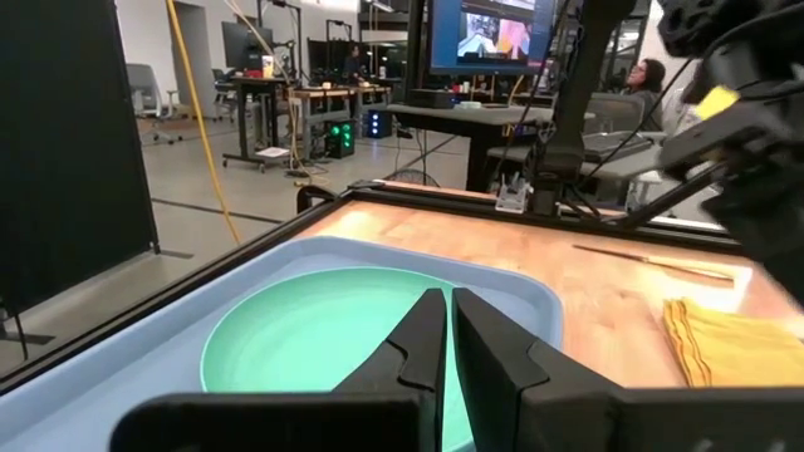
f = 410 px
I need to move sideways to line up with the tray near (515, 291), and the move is 12.6 centimetres to the right.
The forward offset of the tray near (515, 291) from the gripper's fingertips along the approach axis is 35.6 centimetres.
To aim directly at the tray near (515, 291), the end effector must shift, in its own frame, down.
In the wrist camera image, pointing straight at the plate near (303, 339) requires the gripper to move down.
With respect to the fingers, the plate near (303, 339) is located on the left.
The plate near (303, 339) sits 39.1 centimetres from the camera.
